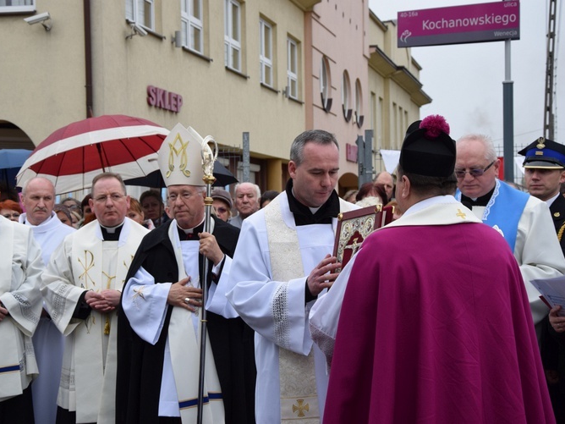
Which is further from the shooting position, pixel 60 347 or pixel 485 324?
pixel 60 347

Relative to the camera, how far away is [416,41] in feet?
35.1

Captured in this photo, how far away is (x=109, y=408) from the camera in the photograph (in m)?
5.89

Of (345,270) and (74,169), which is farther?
(74,169)

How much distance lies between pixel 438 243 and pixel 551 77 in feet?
78.5

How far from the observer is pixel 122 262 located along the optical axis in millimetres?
6387

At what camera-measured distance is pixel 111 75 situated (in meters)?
13.0

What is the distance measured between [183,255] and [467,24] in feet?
20.2

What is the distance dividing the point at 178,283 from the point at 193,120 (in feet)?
35.8

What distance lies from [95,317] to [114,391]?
63cm

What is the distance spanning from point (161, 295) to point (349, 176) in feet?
79.6

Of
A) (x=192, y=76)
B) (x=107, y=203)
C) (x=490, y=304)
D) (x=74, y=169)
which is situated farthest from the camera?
(x=192, y=76)

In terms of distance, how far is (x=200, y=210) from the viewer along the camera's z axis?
5.76 m

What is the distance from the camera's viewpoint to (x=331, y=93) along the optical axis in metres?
25.6

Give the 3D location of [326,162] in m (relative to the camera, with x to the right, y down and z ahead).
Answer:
(0.24, -0.27, 4.41)

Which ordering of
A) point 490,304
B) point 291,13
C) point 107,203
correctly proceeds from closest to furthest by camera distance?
1. point 490,304
2. point 107,203
3. point 291,13

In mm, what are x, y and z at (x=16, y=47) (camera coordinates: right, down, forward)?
(-4246, -2620, 12807)

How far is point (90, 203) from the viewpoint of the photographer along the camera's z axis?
270 inches

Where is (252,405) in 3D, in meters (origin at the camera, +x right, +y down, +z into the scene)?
(-0.21, 1.35, 5.61)

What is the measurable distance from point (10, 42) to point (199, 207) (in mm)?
8419

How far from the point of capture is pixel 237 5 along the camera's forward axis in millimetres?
18816

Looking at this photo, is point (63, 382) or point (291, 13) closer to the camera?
point (63, 382)

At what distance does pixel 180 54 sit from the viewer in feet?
50.9
